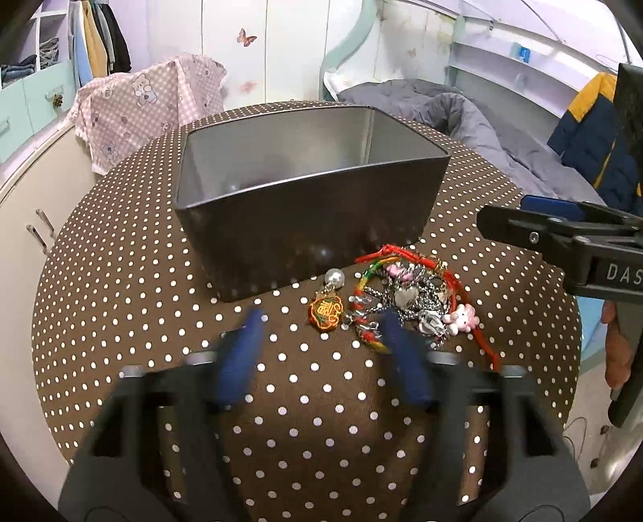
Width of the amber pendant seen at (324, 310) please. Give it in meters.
0.017 meters
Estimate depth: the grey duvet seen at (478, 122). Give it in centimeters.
71.9 centimeters
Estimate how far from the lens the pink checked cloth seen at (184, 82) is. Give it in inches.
24.1 inches
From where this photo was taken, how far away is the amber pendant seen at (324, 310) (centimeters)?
12.1 centimeters
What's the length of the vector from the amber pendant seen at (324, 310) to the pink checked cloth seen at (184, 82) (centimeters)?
91.1 centimeters
